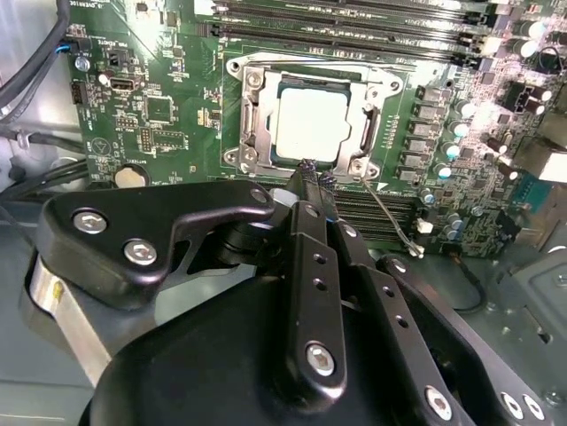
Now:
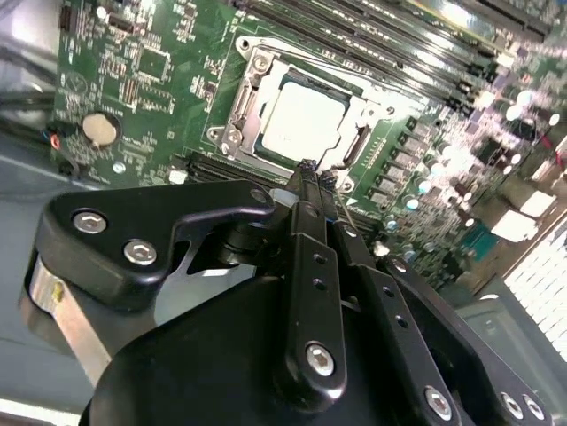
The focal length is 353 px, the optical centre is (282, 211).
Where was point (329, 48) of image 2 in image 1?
[315, 44]
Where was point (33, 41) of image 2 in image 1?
[58, 120]
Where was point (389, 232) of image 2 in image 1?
[429, 206]
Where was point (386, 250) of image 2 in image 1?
[430, 225]
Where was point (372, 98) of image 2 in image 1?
[372, 79]
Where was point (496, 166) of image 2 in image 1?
[526, 109]
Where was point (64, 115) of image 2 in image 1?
[98, 177]
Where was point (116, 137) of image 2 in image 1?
[146, 184]
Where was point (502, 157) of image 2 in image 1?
[530, 98]
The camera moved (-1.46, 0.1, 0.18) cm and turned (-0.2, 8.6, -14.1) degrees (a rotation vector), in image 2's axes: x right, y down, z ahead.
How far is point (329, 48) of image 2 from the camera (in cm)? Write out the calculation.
Match in image 1: (315, 44)
Lens distortion: small
With the camera's turn undone = (315, 44) rotated by (0.2, -8.6, 14.1) degrees = (302, 51)
Shift in x = 302 − 329 = -27 px
Pixels from centre = 302 − 282 = 20 px
Depth = (focal length × move right − pixels from centre × move ahead) ÷ shift = (353 × (-1.46) − 20 × 0.18) ÷ (-27) = (-515.38 − 3.6) ÷ (-27) = -518.98 ÷ (-27) = 19.2 cm
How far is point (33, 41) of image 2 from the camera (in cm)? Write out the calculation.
Match in image 1: (58, 120)
Lens distortion: small
With the camera's turn undone = (58, 120) rotated by (0.2, -8.6, 14.1) degrees = (10, 44)
Shift in x = 10 − 33 = -23 px
Pixels from centre = 10 − 282 = -272 px
Depth = (focal length × move right − pixels from centre × move ahead) ÷ shift = (353 × (-1.46) − (-272) × 0.18) ÷ (-23) = (-515.38 − (-48.96)) ÷ (-23) = -466.42 ÷ (-23) = 20.3 cm
